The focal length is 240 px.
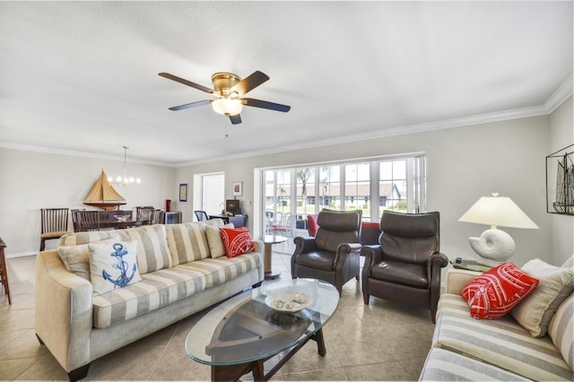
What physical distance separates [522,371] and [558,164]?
2605 mm

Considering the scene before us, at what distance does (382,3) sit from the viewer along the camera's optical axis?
55.9 inches

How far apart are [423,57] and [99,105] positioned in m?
3.54

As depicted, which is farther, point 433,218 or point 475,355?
point 433,218

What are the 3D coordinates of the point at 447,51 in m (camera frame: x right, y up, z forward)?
(1.25, 1.08, 1.87)

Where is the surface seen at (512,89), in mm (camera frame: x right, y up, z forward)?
(2313, 1044, 2475)

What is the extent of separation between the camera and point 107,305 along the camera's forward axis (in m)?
1.67

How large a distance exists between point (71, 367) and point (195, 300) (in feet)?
2.96

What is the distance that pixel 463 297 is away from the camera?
6.12 ft

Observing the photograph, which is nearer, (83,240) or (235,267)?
(83,240)

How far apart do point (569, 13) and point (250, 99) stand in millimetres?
2191

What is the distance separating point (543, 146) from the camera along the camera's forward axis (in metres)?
2.87

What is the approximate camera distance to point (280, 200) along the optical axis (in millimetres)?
5668

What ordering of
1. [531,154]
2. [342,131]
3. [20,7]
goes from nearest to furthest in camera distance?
[20,7], [531,154], [342,131]

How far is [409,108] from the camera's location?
3.01 metres

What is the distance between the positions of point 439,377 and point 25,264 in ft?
20.6

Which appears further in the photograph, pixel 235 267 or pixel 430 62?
pixel 235 267

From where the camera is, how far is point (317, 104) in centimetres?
292

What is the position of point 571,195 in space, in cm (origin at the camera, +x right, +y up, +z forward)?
(269, -5, 228)

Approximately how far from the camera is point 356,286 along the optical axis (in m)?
3.36

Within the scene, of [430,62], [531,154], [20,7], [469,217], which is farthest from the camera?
[531,154]

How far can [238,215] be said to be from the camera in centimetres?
575

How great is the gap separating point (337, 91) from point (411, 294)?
224 cm
